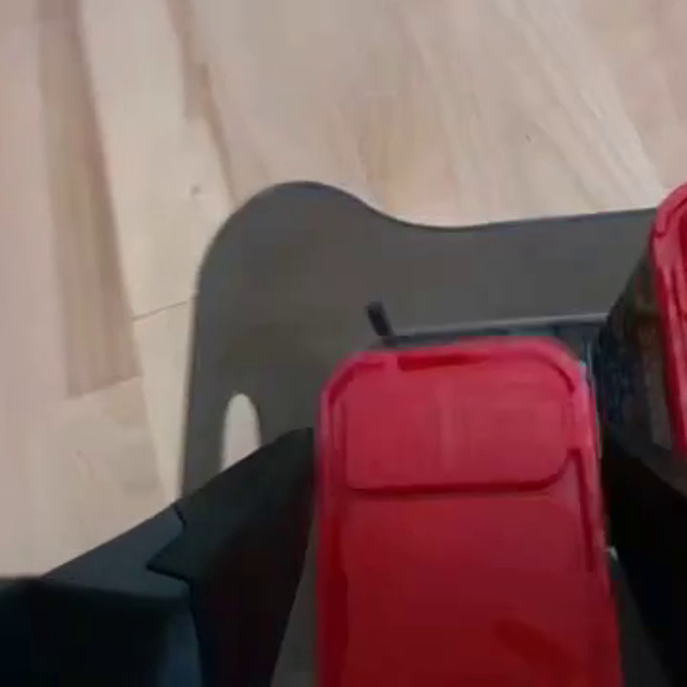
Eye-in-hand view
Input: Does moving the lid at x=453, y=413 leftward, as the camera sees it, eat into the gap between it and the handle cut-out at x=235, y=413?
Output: Yes
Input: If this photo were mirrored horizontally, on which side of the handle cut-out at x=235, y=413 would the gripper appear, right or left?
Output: Left
